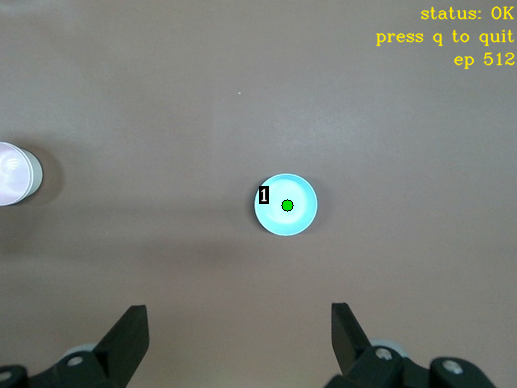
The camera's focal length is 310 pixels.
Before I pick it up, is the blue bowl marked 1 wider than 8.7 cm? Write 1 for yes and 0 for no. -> 1
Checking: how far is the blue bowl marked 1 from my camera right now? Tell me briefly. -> About 63.8 cm from the camera.
